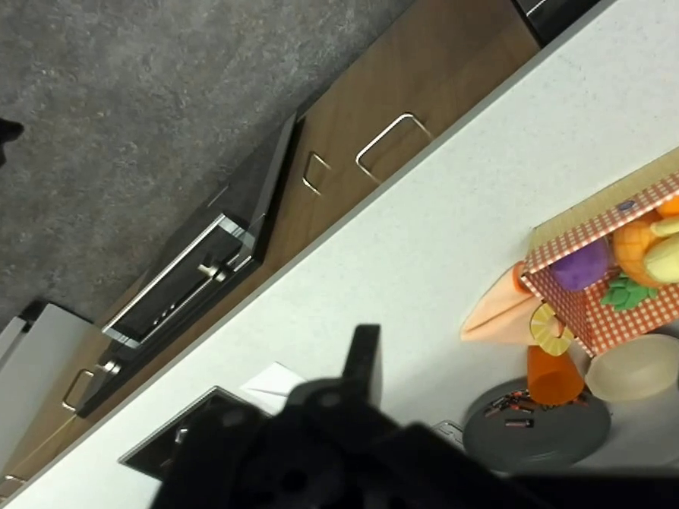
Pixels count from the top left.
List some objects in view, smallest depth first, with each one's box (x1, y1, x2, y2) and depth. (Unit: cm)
orange plush fruit: [612, 211, 663, 288], 62.9 cm
purple plush vegetable: [551, 239, 609, 292], 66.3 cm
green plush vegetable: [601, 273, 658, 311], 68.8 cm
peach cloth: [460, 262, 542, 346], 76.8 cm
orange plastic cup: [527, 346, 585, 406], 77.3 cm
dark gray plate: [463, 378, 611, 473], 94.9 cm
black oven: [64, 115, 298, 417], 102.5 cm

